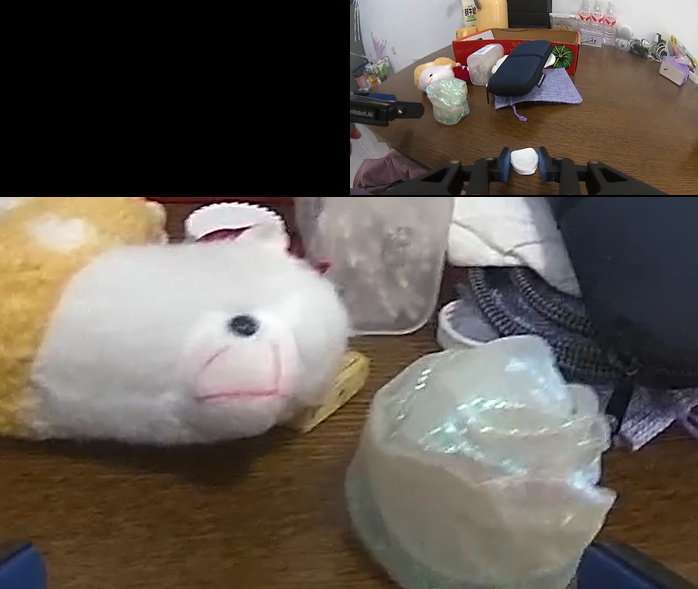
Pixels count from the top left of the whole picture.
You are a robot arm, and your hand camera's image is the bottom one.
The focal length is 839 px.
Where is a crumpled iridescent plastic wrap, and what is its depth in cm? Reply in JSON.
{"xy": [477, 477], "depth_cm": 17.0}
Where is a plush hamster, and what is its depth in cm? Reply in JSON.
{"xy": [128, 320], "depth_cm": 20.2}
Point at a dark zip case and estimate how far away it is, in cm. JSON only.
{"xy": [667, 232], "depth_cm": 25.0}
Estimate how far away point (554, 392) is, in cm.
18.5
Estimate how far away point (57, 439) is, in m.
0.237
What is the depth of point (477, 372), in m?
0.182
